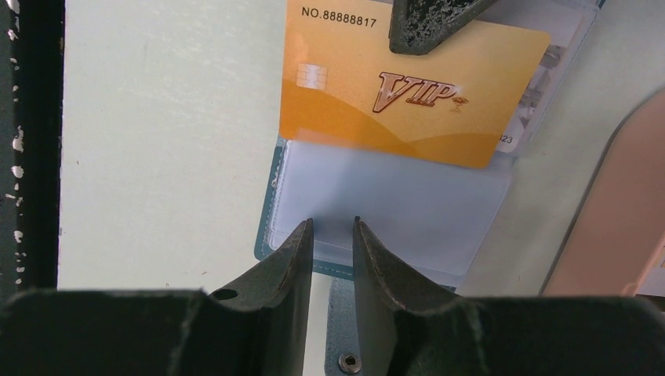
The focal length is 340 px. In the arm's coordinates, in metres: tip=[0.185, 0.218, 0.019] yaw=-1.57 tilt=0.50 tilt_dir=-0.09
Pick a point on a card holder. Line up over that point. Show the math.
Card holder: at (426, 203)
Where the gripper would land: (331, 223)
Gap right in the image ≈ 0.041 m
Gap up in the image ≈ 0.010 m
Image right, in the arm's axes = (cos(yaw), sin(yaw)) = (cos(-1.57), sin(-1.57)) = (0.001, -1.000)
Image up, in the arm's axes = (-sin(yaw), cos(yaw)) = (1.000, 0.001)
Move = gap right × image right + gap up × image up = 0.041 × (0.001, -1.000) + 0.010 × (1.000, 0.001) = (0.010, -0.041) m
Goal = tip + move = (0.185, 0.218) + (0.010, -0.041) = (0.195, 0.177) m
Distance to move = √(0.010² + (-0.041)²) = 0.042 m
Lined up already (within 0.02 m)? 0.042 ≥ 0.02, so no
